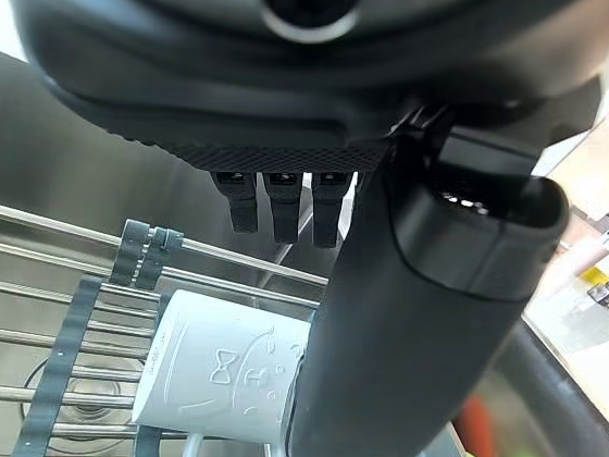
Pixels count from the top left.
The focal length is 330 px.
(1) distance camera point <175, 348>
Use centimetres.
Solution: 16.7 cm
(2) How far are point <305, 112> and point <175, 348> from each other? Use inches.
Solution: 5.9 in
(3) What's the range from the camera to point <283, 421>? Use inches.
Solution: 6.2 in
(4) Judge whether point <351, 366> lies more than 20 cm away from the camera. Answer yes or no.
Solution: No
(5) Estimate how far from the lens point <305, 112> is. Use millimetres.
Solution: 57 mm
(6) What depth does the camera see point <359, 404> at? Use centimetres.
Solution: 7.9 cm
